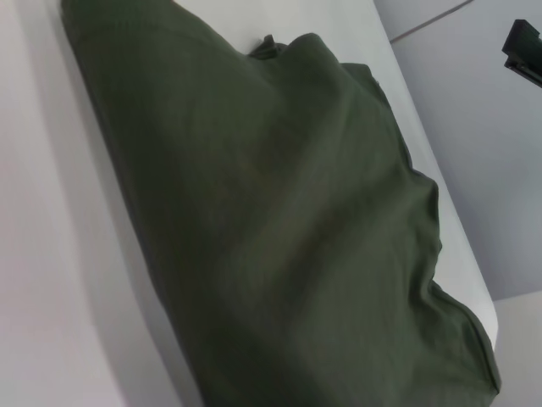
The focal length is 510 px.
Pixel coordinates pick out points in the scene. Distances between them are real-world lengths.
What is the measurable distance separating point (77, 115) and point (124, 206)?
0.123 feet

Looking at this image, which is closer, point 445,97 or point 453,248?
point 453,248

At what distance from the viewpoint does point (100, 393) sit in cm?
16.5

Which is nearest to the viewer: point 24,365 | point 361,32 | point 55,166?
point 24,365

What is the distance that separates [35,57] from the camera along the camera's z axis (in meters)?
0.185

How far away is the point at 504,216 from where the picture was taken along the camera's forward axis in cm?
72.5

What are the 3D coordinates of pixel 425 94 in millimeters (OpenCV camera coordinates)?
(229, -161, 741)

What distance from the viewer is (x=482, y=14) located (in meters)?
0.684

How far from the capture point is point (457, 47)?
708 millimetres

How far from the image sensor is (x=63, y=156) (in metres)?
0.181

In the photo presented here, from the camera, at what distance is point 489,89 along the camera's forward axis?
703 mm

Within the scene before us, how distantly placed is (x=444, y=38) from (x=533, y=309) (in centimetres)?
39.6

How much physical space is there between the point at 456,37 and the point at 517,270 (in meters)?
0.332

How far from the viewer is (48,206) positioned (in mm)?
171

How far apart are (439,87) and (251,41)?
1.551 ft

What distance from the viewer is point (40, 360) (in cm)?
15.2

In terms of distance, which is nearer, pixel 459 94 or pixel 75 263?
pixel 75 263

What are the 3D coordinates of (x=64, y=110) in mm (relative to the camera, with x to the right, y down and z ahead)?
(-72, -35, 188)

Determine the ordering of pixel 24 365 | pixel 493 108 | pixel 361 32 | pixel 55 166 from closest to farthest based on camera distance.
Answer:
1. pixel 24 365
2. pixel 55 166
3. pixel 361 32
4. pixel 493 108

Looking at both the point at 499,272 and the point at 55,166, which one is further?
the point at 499,272

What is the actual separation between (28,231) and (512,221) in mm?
696

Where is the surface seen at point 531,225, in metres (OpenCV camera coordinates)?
(0.362, 0.024, 0.710)

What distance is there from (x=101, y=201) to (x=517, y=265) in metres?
0.685
